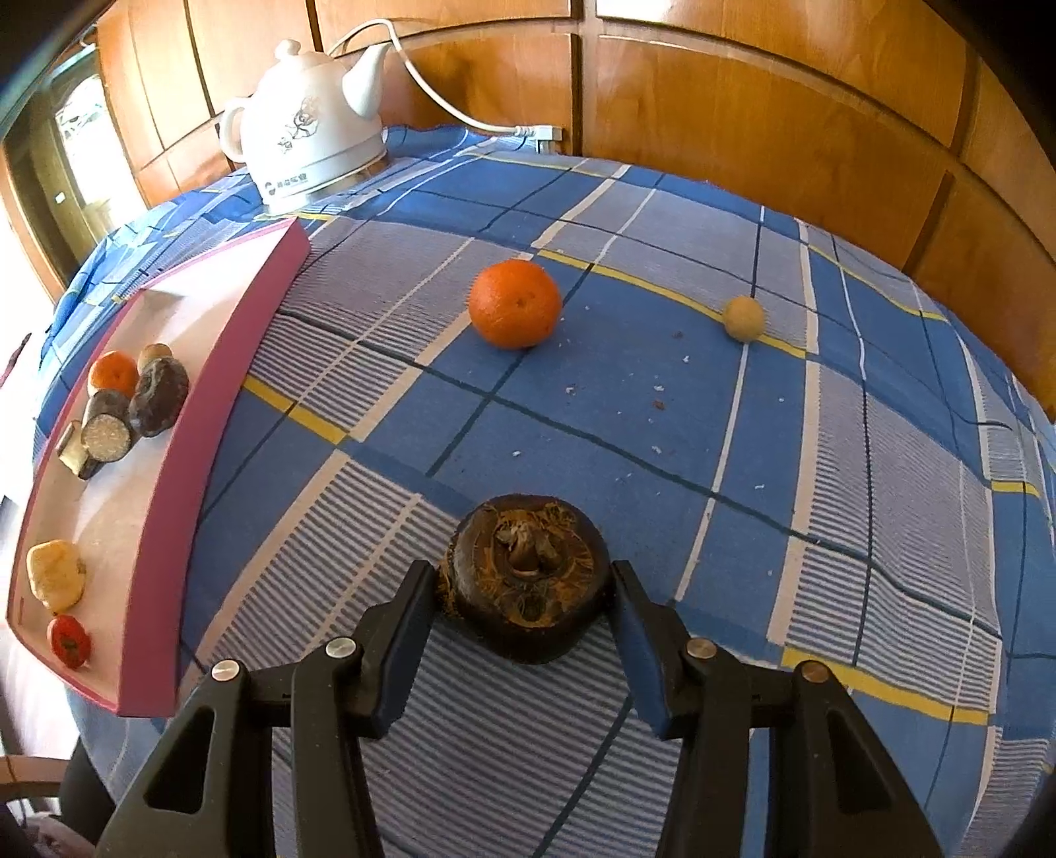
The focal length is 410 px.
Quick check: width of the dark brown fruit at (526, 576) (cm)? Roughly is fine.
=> It measures about 4 cm.
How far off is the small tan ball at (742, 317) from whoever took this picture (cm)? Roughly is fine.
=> 17 cm from the camera.
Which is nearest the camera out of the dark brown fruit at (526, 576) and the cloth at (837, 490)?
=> The dark brown fruit is closer.
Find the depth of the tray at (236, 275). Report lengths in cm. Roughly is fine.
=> Estimated at 23 cm.
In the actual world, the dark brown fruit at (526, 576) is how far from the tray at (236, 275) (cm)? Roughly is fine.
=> It's about 31 cm.
